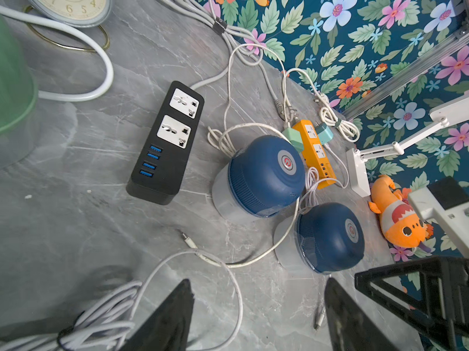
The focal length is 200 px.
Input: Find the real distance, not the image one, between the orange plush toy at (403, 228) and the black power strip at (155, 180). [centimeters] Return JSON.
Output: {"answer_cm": 60.9}
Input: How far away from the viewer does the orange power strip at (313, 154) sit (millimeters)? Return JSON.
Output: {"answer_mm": 448}
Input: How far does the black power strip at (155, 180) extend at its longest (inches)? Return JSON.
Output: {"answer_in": 6.3}
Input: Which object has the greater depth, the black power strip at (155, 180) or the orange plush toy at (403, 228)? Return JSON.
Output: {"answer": "orange plush toy"}
